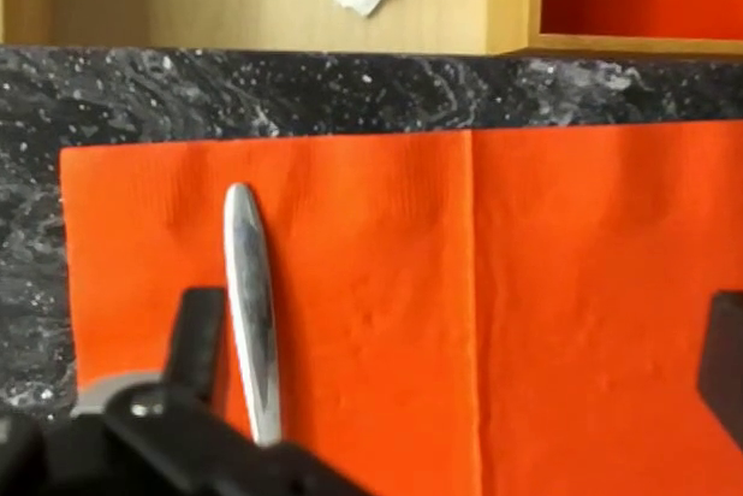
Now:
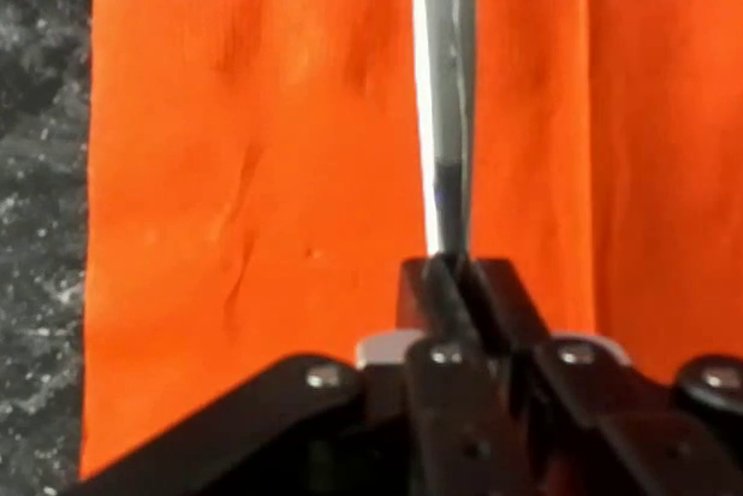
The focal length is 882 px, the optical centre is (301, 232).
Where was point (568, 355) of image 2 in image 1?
on the gripper
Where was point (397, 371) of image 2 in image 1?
on the gripper
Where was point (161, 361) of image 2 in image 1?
hidden
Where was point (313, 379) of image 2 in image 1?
on the gripper
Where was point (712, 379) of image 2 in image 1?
on the gripper
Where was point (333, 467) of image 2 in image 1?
on the gripper
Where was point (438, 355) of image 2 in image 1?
on the gripper
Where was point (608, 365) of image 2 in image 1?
on the gripper
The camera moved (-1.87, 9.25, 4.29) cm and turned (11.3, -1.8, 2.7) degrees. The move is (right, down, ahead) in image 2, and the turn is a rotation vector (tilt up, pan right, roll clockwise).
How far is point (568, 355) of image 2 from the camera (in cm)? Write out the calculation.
Same point in image 1: it moves with the camera, so can't triangulate
Estimated depth ≈ 12.8 cm
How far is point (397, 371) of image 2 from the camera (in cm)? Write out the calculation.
Same point in image 1: it moves with the camera, so can't triangulate
Estimated depth ≈ 13.2 cm
